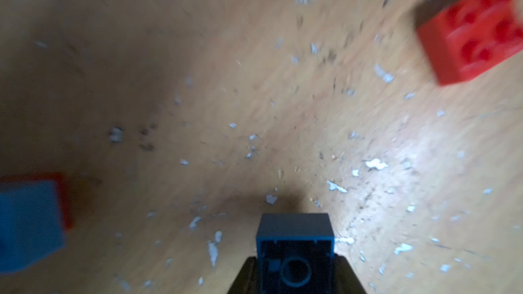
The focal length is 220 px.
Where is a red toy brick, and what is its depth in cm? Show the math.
Position in the image: (474, 35)
Edges: (456, 3), (493, 66)
Size in pixels = √((493 − 456)² + (66 − 3)²) = 73 px
Actual size ≈ 3.0 cm
Depth = focal length × actual size / size in pixels = 220 × 3.0 / 73 = 9.0 cm
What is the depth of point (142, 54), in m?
0.111
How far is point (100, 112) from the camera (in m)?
0.115
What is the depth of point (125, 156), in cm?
11.8
